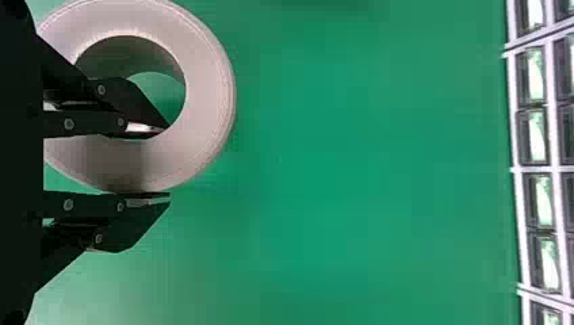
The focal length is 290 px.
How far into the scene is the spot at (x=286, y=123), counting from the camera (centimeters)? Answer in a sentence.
Measured from the camera, the spot at (x=286, y=123) is 28.2 centimeters away.
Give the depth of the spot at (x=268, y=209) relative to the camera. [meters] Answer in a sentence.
In this image, the depth of the spot at (x=268, y=209) is roughly 0.273 meters.
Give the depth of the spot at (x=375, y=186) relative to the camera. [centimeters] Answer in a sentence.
The spot at (x=375, y=186) is at a depth of 32.0 centimeters.
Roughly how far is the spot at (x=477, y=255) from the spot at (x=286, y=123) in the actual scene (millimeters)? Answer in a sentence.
Between the spot at (x=477, y=255) and the spot at (x=286, y=123), the distance is 309 millimeters.
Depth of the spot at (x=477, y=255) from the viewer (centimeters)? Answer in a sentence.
The estimated depth of the spot at (x=477, y=255) from the camera is 37.7 centimeters.
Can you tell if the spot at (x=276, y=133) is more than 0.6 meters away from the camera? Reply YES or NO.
NO.
